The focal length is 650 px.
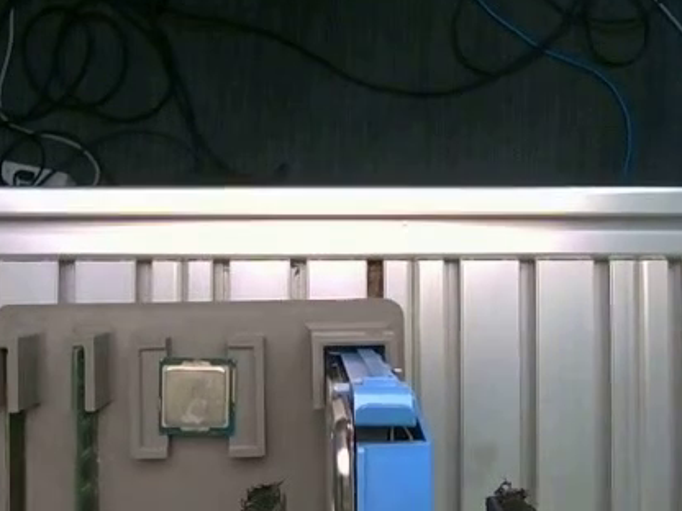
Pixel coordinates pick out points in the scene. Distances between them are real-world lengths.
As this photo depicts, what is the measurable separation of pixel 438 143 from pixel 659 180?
1.349ft

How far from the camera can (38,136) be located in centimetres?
114.2

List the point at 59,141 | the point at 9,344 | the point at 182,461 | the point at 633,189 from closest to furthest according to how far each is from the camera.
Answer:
1. the point at 9,344
2. the point at 182,461
3. the point at 633,189
4. the point at 59,141

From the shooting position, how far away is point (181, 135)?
3.759 feet

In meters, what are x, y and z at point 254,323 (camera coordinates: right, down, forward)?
(-0.043, 0.034, 0.324)

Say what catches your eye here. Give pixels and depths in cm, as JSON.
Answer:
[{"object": "graphics card", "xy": [387, 465], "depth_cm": 17.5}]

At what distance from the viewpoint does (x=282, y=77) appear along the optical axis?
115.3cm

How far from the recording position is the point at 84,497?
0.985 feet

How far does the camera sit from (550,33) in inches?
46.45

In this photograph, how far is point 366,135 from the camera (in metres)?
1.16

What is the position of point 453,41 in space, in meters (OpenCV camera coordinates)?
(0.201, -0.384, 1.170)

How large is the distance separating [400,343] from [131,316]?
0.14 meters

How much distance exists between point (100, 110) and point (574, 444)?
1040mm

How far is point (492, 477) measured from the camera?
33.4 centimetres

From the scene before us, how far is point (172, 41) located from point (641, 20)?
0.85 meters

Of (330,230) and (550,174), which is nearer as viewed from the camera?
(330,230)

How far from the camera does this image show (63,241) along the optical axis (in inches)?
12.96

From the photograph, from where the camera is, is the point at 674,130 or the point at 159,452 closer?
the point at 159,452
